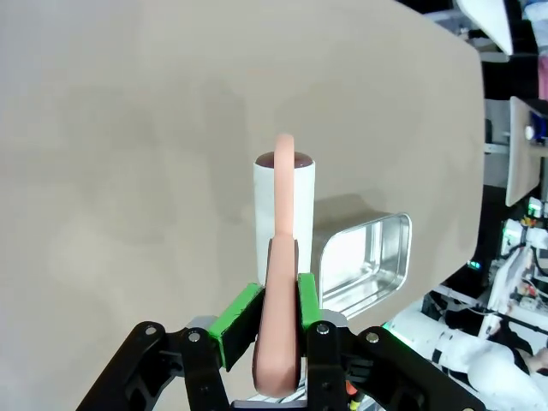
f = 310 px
### How much further away from here is the surface at (388, 39) than the roller at (284, 205), in centimeters?
Behind the roller at (284, 205), at a greater camera distance, sits the surface at (388, 39), by 24.5 cm.

### How much further away from here is the surface at (235, 112) than the surface at (182, 50), in centimeters?
Behind the surface at (182, 50), at a greater camera distance, sits the surface at (235, 112), by 4.4 cm.

### How much further away from here is the surface at (436, 80) than the table at (129, 129), in centimeters?
Behind the table at (129, 129), at a greater camera distance, sits the surface at (436, 80), by 26.5 cm.

